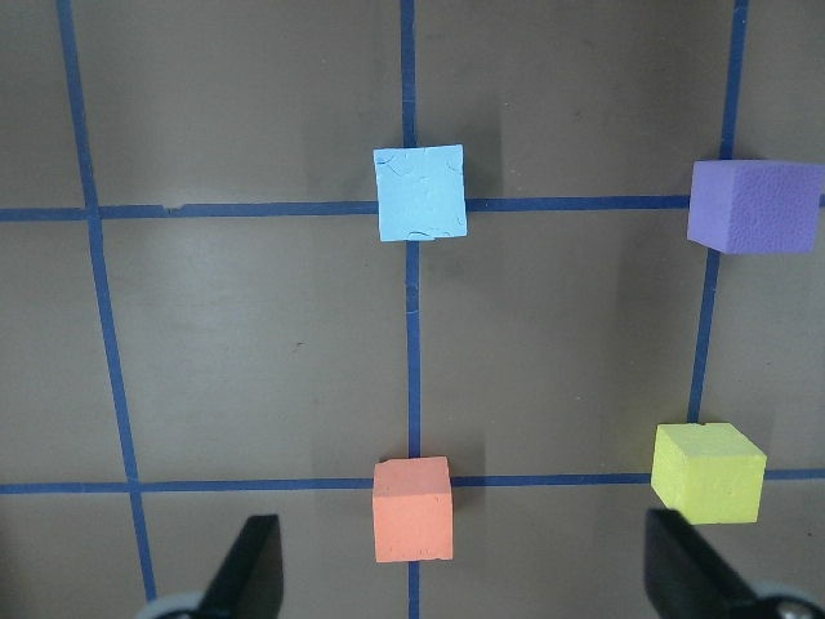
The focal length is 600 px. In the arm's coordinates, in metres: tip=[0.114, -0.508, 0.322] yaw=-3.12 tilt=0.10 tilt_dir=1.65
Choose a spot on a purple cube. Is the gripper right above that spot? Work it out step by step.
Purple cube: pixel (752, 206)
Going straight down, the gripper lands at: (428, 298)
Gap right in the picture ≈ 0.215 m
Gap up in the picture ≈ 0.068 m
Picture right, in the arm's axes = (cos(yaw), sin(yaw)) = (cos(-3.12), sin(-3.12)) = (-1.000, -0.022)
Picture up, in the arm's axes = (-sin(yaw), cos(yaw)) = (0.022, -1.000)
Move = gap right * picture right + gap up * picture up = 0.215 * (-1.000, -0.022) + 0.068 * (0.022, -1.000) = (-0.214, -0.073) m
Goal = tip + move = (0.114, -0.508) + (-0.214, -0.073) = (-0.100, -0.581) m
Length of the move = sqrt((-0.214)^2 + (-0.073)^2) = 0.226 m
Lined up (within 0.02 m)? 0.226 >= 0.02, so no
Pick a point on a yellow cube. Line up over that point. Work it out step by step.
Yellow cube: pixel (709, 470)
Going straight down, the gripper lands at: (428, 298)
Gap right in the picture ≈ 0.208 m
Gap up in the picture ≈ -0.129 m
Picture right, in the arm's axes = (cos(yaw), sin(yaw)) = (cos(-3.12), sin(-3.12)) = (-1.000, -0.022)
Picture up, in the arm's axes = (-sin(yaw), cos(yaw)) = (0.022, -1.000)
Move = gap right * picture right + gap up * picture up = 0.208 * (-1.000, -0.022) + (-0.129) * (0.022, -1.000) = (-0.211, 0.124) m
Goal = tip + move = (0.114, -0.508) + (-0.211, 0.124) = (-0.097, -0.384) m
Length of the move = sqrt((-0.211)^2 + 0.124^2) = 0.245 m
Lined up before the move (within 0.02 m)? 0.245 >= 0.02, so no
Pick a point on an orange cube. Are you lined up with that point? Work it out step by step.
Orange cube: pixel (410, 489)
Going straight down, the gripper lands at: (428, 298)
Gap right in the picture ≈ -0.018 m
Gap up in the picture ≈ -0.144 m
Picture right, in the arm's axes = (cos(yaw), sin(yaw)) = (cos(-3.12), sin(-3.12)) = (-1.000, -0.022)
Picture up, in the arm's axes = (-sin(yaw), cos(yaw)) = (0.022, -1.000)
Move = gap right * picture right + gap up * picture up = -0.018 * (-1.000, -0.022) + (-0.144) * (0.022, -1.000) = (0.015, 0.144) m
Goal = tip + move = (0.114, -0.508) + (0.015, 0.144) = (0.129, -0.364) m
Length of the move = sqrt(0.015^2 + 0.144^2) = 0.145 m
Lined up (within 0.02 m)? 0.145 >= 0.02, so no
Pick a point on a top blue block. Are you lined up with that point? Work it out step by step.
Top blue block: pixel (419, 181)
Going straight down, the gripper lands at: (428, 298)
Gap right in the picture ≈ -0.005 m
Gap up in the picture ≈ 0.091 m
Picture right, in the arm's axes = (cos(yaw), sin(yaw)) = (cos(-3.12), sin(-3.12)) = (-1.000, -0.022)
Picture up, in the arm's axes = (-sin(yaw), cos(yaw)) = (0.022, -1.000)
Move = gap right * picture right + gap up * picture up = -0.005 * (-1.000, -0.022) + 0.091 * (0.022, -1.000) = (0.007, -0.091) m
Goal = tip + move = (0.114, -0.508) + (0.007, -0.091) = (0.121, -0.599) m
Length of the move = sqrt(0.007^2 + (-0.091)^2) = 0.091 m
Lined up (within 0.02 m)? 0.091 >= 0.02, so no
